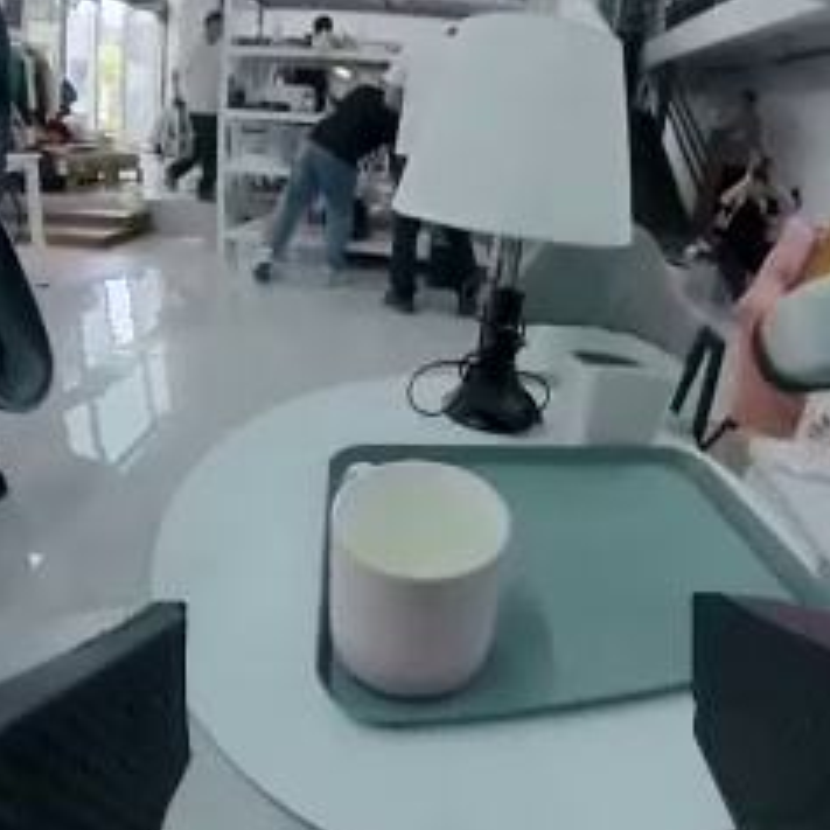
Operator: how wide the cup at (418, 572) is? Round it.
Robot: Something like 7 cm.
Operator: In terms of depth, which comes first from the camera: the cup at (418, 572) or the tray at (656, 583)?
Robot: It looks like the cup is nearer.
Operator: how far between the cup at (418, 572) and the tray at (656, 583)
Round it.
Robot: About 21 cm.
